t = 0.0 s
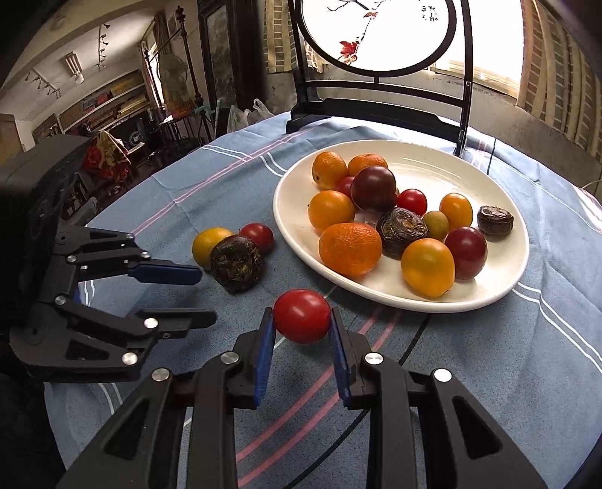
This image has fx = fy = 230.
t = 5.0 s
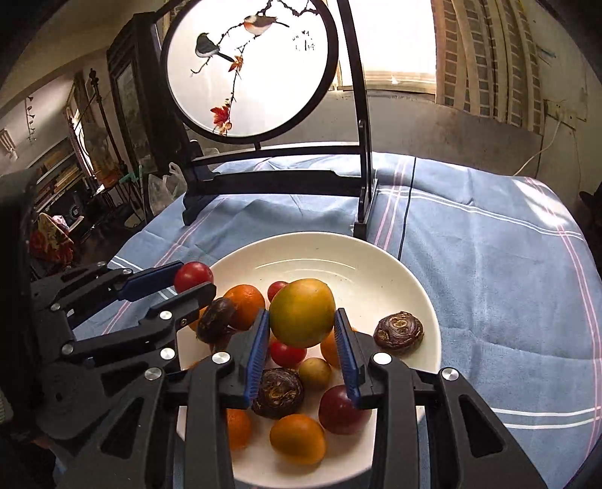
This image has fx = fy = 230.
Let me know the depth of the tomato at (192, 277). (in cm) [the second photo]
14.8 centimetres
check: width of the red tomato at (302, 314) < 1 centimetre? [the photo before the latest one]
no
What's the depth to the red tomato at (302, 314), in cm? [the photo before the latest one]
10.7 centimetres
